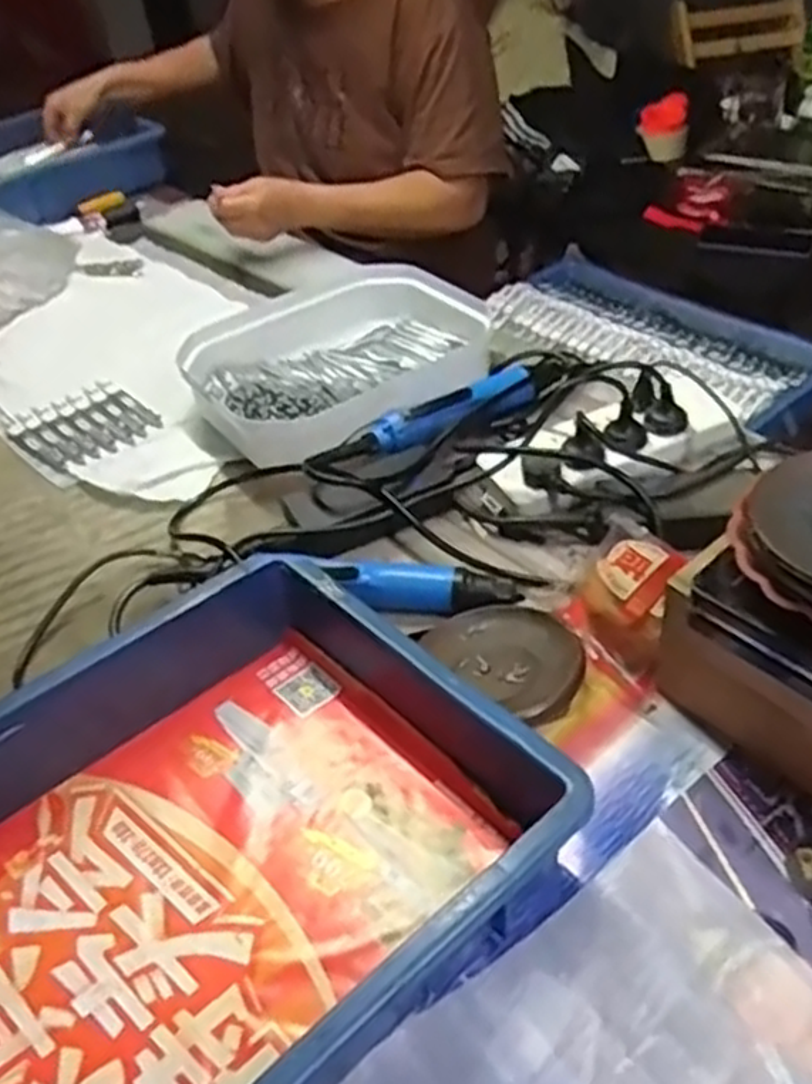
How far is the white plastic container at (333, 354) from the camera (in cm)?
88.2
